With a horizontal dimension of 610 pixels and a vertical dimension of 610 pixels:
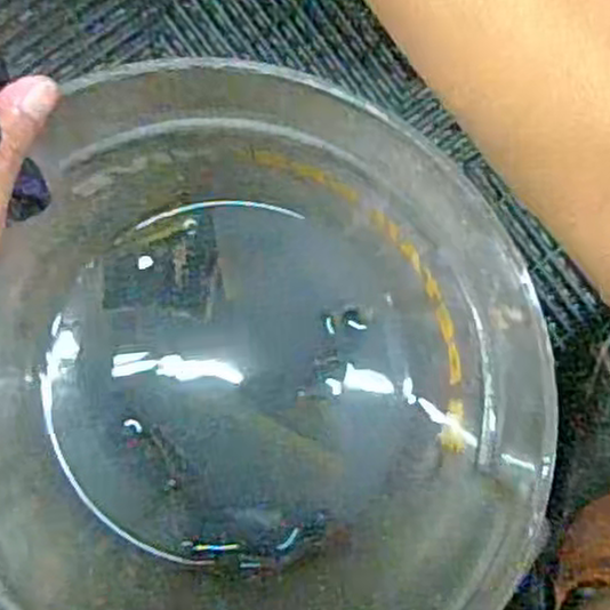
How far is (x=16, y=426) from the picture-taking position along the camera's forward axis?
538mm

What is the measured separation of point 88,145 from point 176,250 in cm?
16.7

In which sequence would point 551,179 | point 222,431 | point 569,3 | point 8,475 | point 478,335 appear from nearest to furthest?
1. point 569,3
2. point 551,179
3. point 478,335
4. point 8,475
5. point 222,431

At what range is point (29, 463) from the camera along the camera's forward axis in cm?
53.2

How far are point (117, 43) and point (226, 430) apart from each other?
1.036 ft

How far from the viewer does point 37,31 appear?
671 mm

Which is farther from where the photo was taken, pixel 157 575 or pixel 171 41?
pixel 171 41

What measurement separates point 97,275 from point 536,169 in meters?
0.40

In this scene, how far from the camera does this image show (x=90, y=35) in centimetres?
67.2

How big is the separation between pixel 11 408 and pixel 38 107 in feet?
0.85

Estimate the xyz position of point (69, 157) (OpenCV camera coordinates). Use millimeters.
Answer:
(-125, -79, 457)

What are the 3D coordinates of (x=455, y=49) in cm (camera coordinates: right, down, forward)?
(4.9, -8.3, 27.1)

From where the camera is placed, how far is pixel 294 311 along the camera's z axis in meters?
0.63

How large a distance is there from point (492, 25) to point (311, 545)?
42.9 centimetres

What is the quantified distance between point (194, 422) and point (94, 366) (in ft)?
0.27

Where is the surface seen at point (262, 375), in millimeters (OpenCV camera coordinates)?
(-31, 51, 627)

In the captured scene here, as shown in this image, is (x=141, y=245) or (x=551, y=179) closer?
(x=551, y=179)

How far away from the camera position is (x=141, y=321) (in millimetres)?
617

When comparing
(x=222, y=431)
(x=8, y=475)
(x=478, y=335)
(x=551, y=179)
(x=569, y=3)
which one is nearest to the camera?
(x=569, y=3)

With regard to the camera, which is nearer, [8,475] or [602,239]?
[602,239]

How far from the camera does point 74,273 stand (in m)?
0.60

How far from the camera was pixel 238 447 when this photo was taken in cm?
62.2

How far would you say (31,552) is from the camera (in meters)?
0.48
